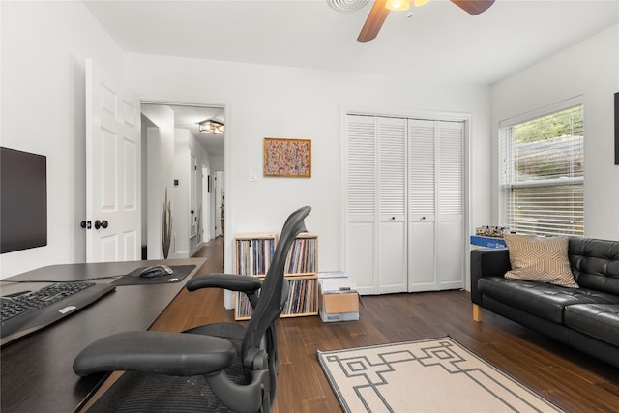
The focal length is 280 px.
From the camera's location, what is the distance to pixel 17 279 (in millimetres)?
1266

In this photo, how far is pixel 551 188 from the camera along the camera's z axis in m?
2.92

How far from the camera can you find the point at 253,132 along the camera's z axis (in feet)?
9.82

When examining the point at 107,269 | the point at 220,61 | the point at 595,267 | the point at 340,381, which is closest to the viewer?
the point at 107,269

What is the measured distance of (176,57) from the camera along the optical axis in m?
2.85

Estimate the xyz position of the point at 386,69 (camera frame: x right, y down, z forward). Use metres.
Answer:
(0.85, -1.52, 3.14)

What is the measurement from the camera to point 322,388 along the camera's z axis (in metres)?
1.67

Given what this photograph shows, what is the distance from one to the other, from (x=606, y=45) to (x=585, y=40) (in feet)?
0.67

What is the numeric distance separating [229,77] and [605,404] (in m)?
3.68

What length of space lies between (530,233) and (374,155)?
189cm

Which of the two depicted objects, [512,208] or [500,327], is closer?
[500,327]

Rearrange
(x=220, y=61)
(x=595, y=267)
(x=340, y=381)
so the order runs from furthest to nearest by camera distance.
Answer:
1. (x=220, y=61)
2. (x=595, y=267)
3. (x=340, y=381)

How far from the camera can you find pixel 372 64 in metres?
3.02

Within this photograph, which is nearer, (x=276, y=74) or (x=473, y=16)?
(x=473, y=16)

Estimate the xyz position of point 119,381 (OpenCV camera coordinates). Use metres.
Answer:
(-0.54, 0.49, 0.80)

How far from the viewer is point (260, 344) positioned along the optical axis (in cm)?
79

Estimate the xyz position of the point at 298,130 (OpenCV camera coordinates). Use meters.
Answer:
(-0.12, -0.83, 3.08)

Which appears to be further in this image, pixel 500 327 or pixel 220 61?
pixel 220 61

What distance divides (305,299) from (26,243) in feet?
6.84

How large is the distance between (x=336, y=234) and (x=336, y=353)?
136cm

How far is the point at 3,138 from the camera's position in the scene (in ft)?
4.58

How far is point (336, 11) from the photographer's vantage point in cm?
204

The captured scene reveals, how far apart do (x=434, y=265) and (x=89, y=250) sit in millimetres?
3434
